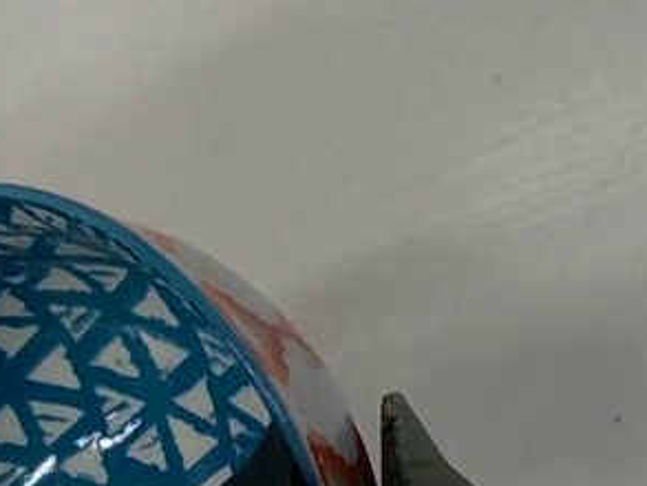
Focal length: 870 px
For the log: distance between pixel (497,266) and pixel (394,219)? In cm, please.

4.2 centimeters

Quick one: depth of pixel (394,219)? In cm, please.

32.4 centimeters

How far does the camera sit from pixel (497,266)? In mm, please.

312 millimeters

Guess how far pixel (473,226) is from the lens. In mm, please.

314 millimeters

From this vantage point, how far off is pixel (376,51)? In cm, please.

32.6 centimeters

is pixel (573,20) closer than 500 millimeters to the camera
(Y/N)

Y

